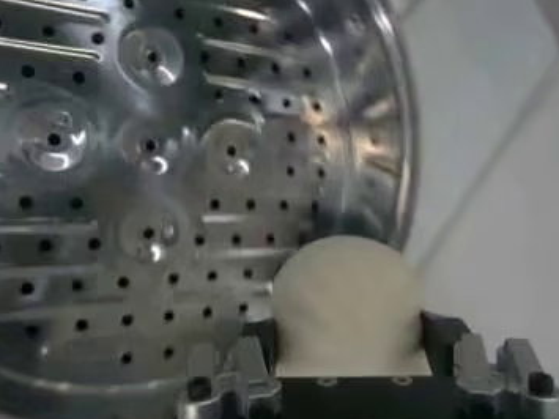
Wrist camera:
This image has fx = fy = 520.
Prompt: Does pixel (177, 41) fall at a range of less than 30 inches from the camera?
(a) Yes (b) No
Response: (a)

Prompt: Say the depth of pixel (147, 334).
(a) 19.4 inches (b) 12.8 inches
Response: (b)

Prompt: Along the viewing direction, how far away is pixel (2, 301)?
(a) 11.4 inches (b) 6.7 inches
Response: (a)

